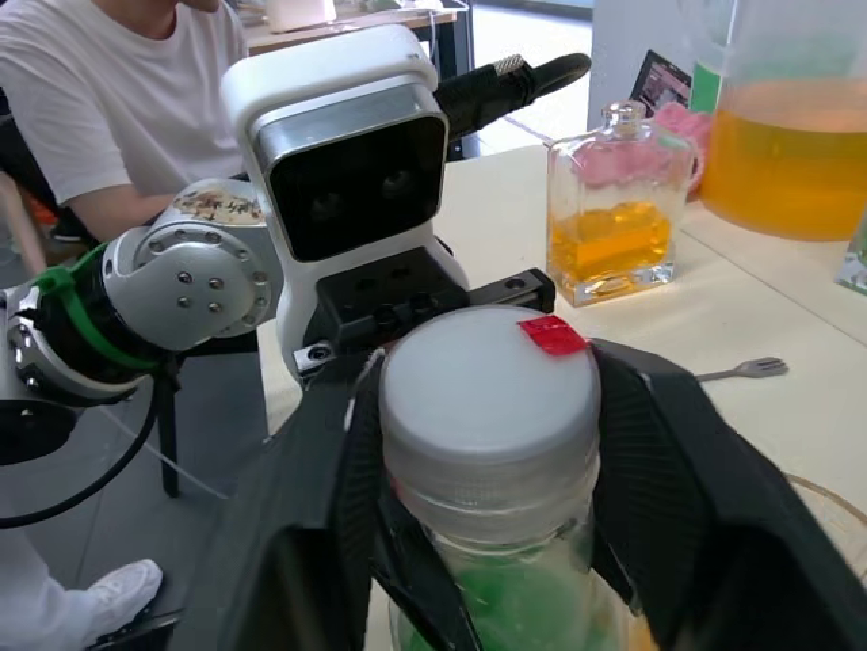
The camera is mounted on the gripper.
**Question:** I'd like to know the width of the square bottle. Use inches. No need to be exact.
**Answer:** 4

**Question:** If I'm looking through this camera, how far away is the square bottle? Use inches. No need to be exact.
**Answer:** 15

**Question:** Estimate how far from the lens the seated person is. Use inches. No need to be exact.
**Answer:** 32

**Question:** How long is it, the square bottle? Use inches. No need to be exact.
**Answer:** 6

